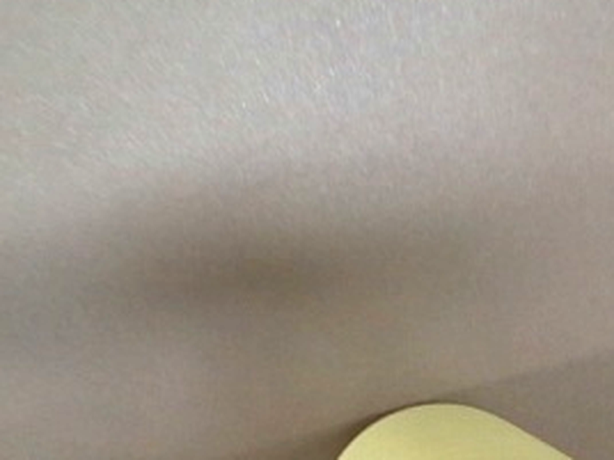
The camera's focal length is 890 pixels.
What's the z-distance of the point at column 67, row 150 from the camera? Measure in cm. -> 20.0 cm
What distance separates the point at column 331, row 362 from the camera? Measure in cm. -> 20.8 cm
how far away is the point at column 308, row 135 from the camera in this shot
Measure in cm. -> 20.1 cm
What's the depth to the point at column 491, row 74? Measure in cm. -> 20.0 cm
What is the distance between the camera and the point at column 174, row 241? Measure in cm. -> 20.3 cm
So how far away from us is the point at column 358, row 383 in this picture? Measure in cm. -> 20.9 cm
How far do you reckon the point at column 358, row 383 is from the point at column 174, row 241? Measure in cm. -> 5.4 cm
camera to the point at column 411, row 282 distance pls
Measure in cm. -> 20.6 cm
